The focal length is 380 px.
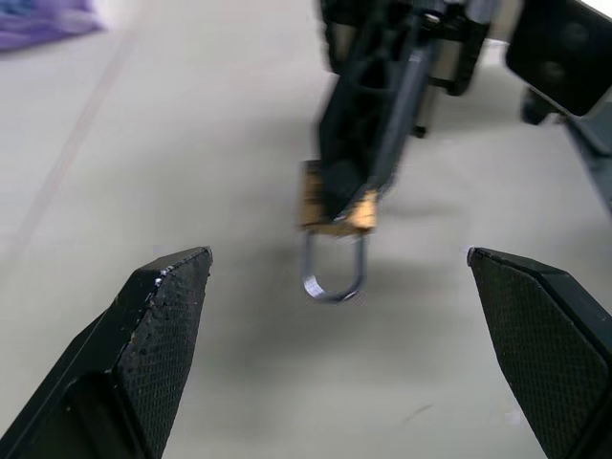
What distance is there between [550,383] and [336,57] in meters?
0.123

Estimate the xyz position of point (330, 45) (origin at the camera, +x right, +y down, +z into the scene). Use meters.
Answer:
(0.009, -0.070, 0.141)

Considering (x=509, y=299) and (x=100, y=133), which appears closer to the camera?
(x=509, y=299)

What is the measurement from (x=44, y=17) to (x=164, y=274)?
401 mm

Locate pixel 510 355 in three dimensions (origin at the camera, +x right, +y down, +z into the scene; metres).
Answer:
(0.045, 0.028, 0.083)

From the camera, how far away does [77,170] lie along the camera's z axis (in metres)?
0.272

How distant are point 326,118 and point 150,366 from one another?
0.081 metres

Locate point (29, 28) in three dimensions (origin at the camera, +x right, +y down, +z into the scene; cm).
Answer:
(-25.5, -18.6, 34.3)

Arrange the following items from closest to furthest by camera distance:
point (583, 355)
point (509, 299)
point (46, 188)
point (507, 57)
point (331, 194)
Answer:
1. point (583, 355)
2. point (509, 299)
3. point (331, 194)
4. point (507, 57)
5. point (46, 188)

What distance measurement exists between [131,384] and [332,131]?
0.268ft

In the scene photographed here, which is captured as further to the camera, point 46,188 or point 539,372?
point 46,188

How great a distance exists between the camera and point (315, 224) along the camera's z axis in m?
0.115

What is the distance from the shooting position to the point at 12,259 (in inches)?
9.21

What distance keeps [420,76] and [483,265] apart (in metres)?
0.057

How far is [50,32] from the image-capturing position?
13.87 inches

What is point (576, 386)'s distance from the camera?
0.062 m

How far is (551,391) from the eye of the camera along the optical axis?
68 millimetres

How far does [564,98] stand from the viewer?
149 millimetres

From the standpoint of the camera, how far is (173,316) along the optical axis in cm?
7.5

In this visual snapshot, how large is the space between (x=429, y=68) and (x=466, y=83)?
31 mm

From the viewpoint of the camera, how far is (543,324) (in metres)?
0.070

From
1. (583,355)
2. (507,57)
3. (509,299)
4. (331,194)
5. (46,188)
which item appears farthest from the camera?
(46,188)
